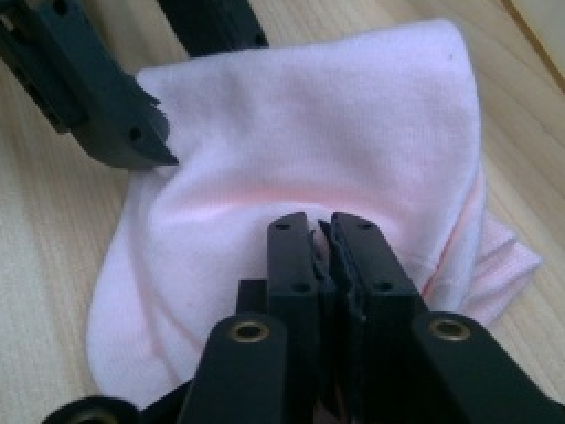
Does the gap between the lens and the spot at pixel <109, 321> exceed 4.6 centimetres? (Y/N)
Y
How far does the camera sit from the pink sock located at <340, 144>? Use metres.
Maybe 0.096 metres.
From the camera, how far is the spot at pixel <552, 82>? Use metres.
Roughly 0.163 metres.
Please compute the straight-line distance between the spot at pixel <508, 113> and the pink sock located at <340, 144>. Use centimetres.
Estimated: 8.5 centimetres.
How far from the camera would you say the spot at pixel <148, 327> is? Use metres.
Roughly 0.090 metres from the viewpoint.
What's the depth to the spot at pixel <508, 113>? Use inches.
The spot at pixel <508, 113> sits about 6.1 inches away.
